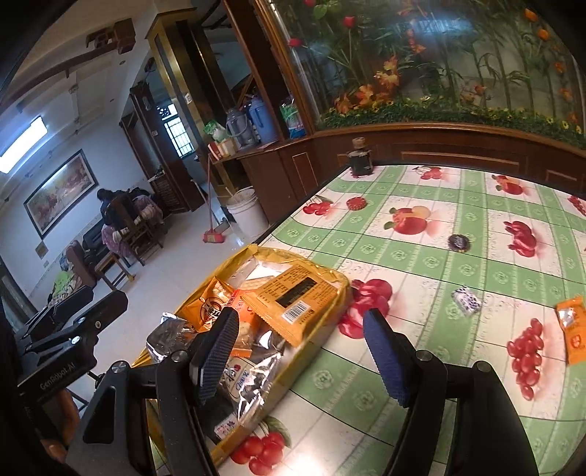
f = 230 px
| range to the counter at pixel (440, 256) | 26.5 cm |
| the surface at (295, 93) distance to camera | 114.4 cm |
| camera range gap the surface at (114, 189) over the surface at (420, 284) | 314.0 cm |
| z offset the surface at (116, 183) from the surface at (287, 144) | 205.5 cm |
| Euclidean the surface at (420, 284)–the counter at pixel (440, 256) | 5.8 cm |
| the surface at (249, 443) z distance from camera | 16.1 cm |
